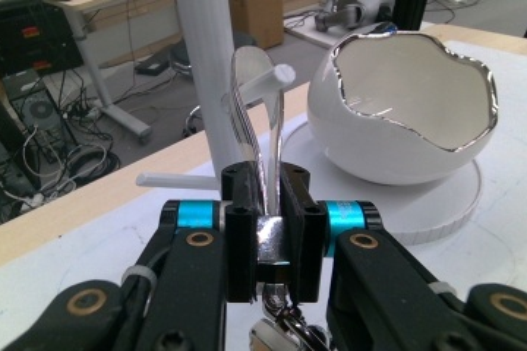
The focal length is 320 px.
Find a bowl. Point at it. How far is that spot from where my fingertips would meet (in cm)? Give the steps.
Where the fingertips would meet: at (258, 196), depth: about 11.4 cm
Bowl: at (403, 108), depth: about 28.0 cm
Ahead = object depth - fingertip depth = 28.0 - 11.4 = 16.6 cm
Right of the fingertips: about 14.3 cm
Down from the fingertips: about -6.7 cm
Total distance = sqrt(ahead^2 + right^2 + down^2) = sqrt(16.6^2 + 14.3^2 + (-6.7)^2) = 22.9 cm
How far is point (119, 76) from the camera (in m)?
2.167
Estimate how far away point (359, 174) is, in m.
0.247
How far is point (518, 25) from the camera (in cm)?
206.1
